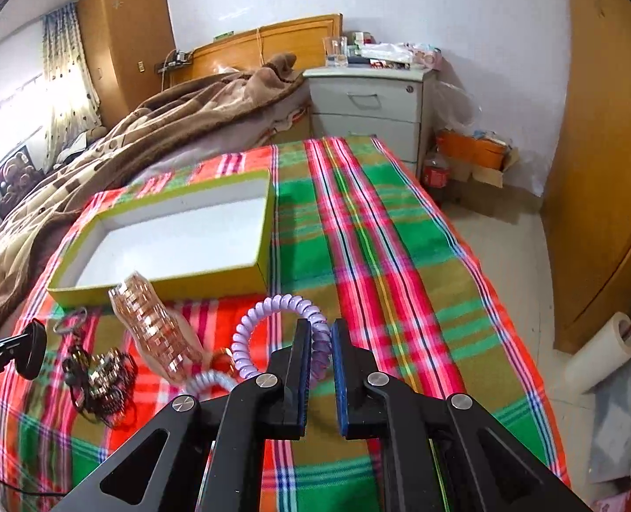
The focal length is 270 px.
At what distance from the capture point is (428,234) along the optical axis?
23.2cm

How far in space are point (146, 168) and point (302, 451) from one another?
26.10 inches

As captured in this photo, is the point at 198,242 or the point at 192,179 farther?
the point at 192,179

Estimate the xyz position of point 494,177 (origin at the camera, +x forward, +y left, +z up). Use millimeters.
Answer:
(863, -704, 314)

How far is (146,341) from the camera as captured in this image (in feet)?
0.453

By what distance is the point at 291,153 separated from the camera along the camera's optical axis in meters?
0.386

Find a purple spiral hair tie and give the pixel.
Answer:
(272,307)

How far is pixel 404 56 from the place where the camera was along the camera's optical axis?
2.393 feet

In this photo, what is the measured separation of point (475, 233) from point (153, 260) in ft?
3.521

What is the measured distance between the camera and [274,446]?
0.125 m

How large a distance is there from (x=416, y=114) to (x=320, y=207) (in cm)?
65.1

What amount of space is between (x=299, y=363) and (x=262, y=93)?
909 mm

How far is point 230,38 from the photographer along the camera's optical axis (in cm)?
116.1

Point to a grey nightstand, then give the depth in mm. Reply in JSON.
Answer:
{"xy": [373, 110], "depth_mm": 763}

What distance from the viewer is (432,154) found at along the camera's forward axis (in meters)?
0.930

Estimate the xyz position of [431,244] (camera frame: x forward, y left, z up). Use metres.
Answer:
(0.222, -0.101, 0.010)

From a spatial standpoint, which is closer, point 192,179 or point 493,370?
point 493,370

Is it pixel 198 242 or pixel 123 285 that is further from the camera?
pixel 198 242

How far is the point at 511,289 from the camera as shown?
0.747 meters

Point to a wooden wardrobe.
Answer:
(619, 140)
